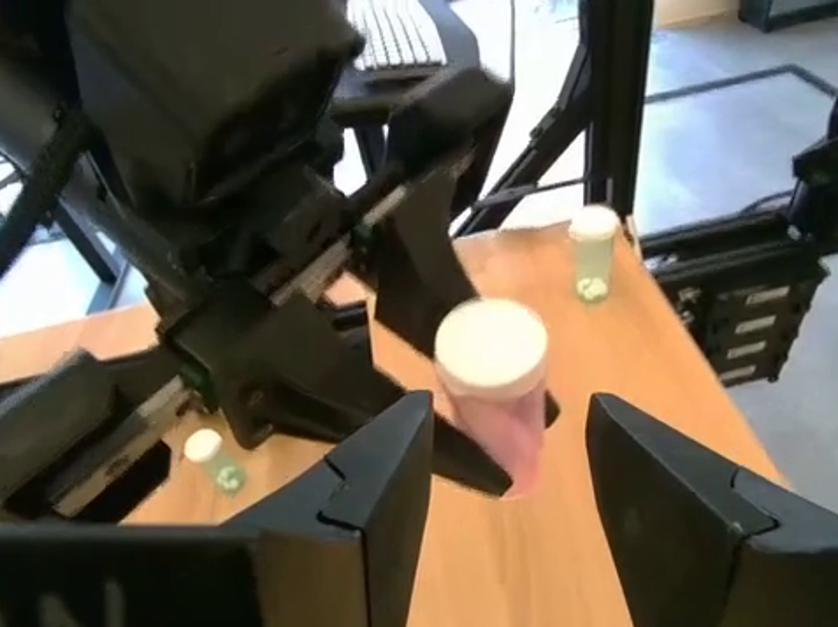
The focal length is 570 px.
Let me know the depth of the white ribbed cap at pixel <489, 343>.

13.5 centimetres.

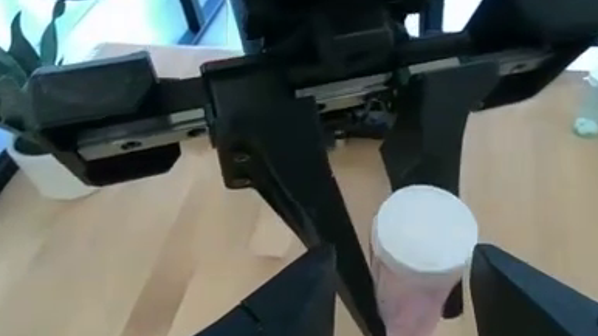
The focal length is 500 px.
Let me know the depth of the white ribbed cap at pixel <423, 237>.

12.9 centimetres.

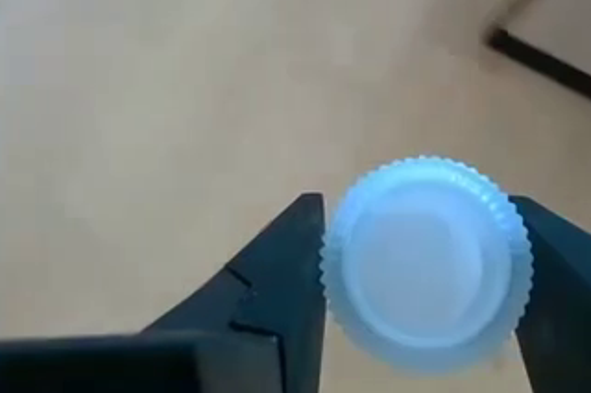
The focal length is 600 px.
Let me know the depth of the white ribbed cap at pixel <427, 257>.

8.8 centimetres.

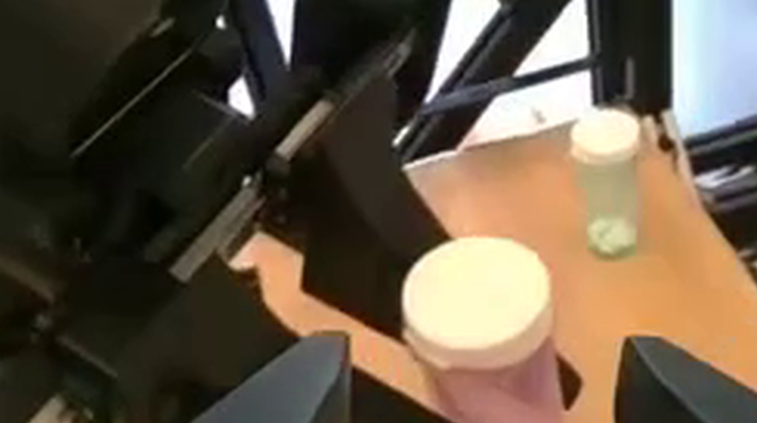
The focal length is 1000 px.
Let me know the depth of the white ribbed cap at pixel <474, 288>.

18.1 centimetres.

